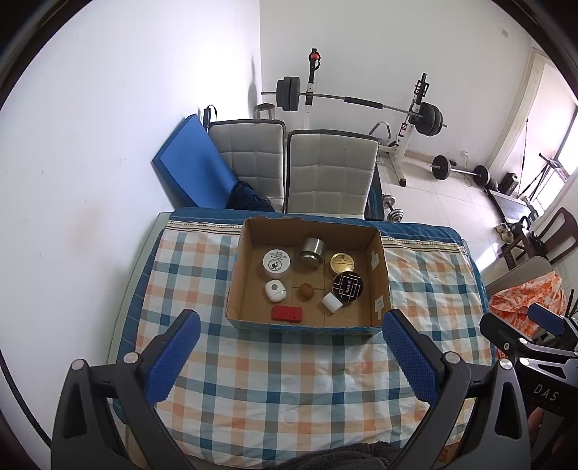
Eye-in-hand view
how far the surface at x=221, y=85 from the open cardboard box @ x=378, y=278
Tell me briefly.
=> I'd say 126.3 centimetres.
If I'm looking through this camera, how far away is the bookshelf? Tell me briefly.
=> I don't see a bookshelf.
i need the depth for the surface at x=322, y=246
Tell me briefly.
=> It's roughly 55.5 centimetres from the lens.
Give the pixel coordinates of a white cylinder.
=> x=331, y=302
